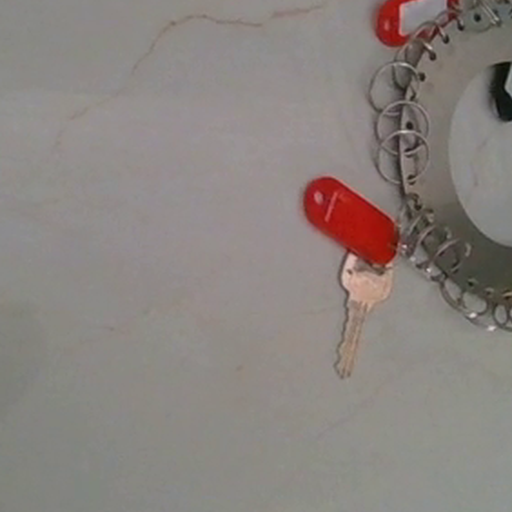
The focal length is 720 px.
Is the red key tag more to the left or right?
right

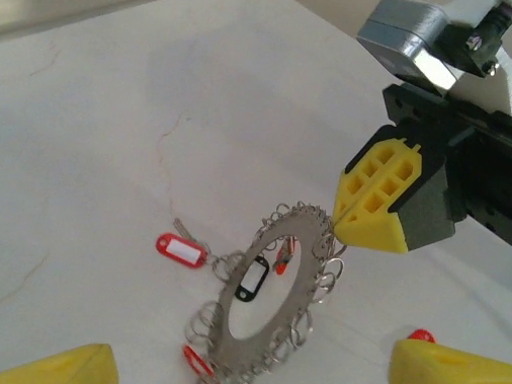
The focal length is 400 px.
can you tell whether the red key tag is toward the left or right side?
left

